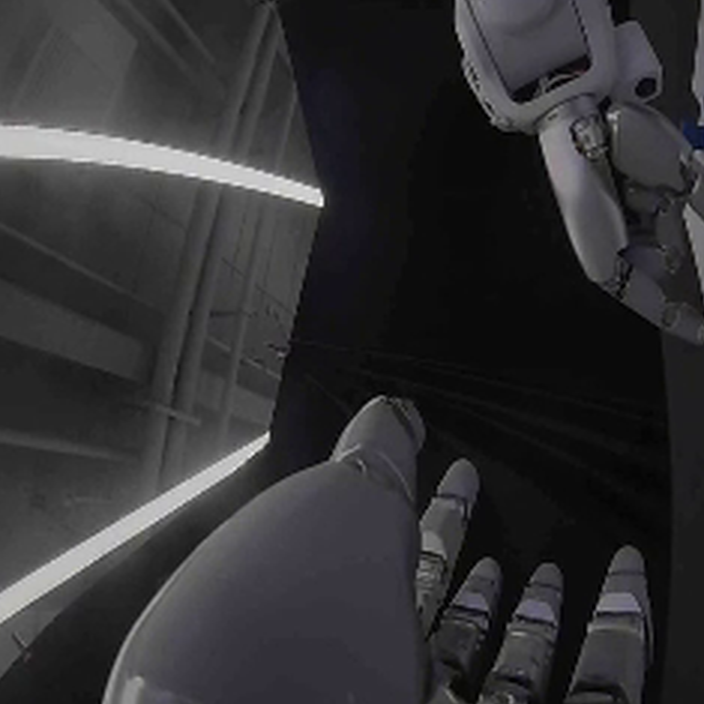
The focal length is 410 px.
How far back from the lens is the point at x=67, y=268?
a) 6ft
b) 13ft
a) 6ft
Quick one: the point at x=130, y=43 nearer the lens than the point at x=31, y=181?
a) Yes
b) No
b) No
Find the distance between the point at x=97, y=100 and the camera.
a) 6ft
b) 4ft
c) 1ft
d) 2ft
a) 6ft
